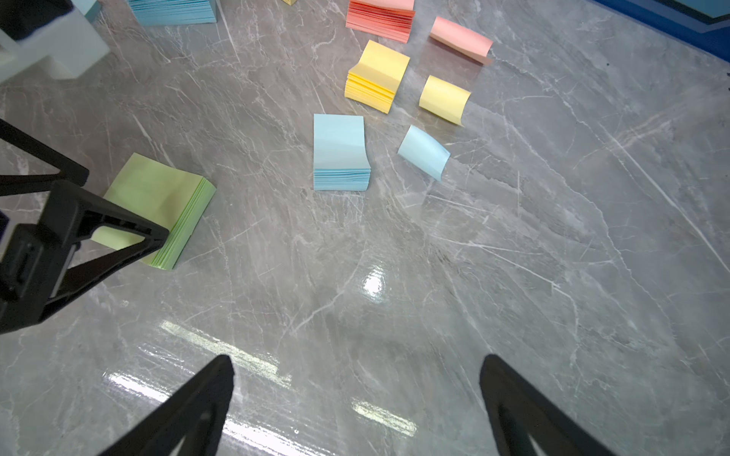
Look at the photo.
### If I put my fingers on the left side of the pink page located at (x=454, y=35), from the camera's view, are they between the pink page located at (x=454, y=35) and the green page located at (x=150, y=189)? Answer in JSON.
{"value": "yes"}

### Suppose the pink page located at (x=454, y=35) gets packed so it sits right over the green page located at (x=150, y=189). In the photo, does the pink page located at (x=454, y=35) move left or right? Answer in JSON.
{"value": "left"}

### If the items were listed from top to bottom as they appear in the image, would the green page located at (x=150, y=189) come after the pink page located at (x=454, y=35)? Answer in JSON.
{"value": "yes"}

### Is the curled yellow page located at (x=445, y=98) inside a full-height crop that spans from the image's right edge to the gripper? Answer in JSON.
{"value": "yes"}

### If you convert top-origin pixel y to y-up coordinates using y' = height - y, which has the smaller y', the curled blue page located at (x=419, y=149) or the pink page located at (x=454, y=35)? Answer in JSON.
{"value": "the curled blue page"}

